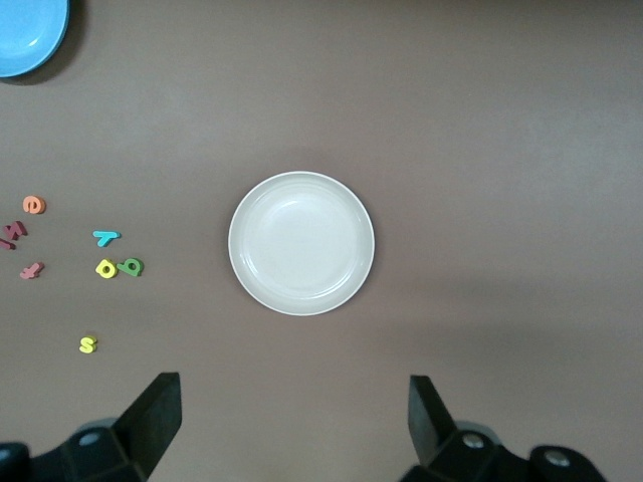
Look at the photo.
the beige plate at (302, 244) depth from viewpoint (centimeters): 54.7
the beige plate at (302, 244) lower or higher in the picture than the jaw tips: higher
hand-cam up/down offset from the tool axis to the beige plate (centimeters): up by 1.2
